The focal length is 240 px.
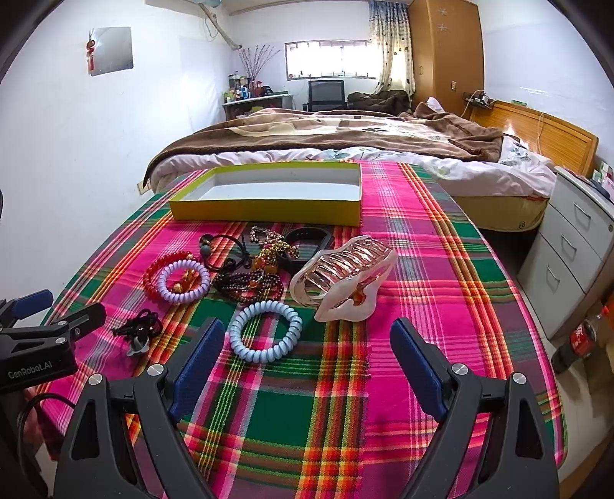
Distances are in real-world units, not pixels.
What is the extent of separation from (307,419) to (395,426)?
0.178ft

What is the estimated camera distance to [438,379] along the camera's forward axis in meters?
0.065

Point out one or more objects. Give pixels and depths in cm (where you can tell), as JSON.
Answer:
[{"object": "pale blue spiral hair tie", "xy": [267, 332]}, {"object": "yellow box", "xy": [269, 205], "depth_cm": 28.4}]

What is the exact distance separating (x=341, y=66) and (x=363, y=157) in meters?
2.520

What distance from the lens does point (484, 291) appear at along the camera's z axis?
7.11 inches

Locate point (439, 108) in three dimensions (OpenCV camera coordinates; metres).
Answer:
(1.204, -1.334, 1.540)

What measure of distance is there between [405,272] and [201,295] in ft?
0.634

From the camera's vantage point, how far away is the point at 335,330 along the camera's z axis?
170 millimetres

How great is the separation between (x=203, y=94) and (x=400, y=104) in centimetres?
211.3

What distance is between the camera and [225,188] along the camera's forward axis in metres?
0.410

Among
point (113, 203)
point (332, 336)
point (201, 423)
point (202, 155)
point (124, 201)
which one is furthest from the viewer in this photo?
point (124, 201)

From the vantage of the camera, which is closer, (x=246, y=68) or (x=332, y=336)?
(x=332, y=336)

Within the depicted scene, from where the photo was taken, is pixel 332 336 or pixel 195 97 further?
pixel 195 97

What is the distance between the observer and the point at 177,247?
0.272 metres

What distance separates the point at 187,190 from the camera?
356mm

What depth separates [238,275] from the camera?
0.209 metres

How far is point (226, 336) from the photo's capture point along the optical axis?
0.560 feet

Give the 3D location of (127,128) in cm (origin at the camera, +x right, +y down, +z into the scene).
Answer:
(-122.2, -89.6, 109.6)
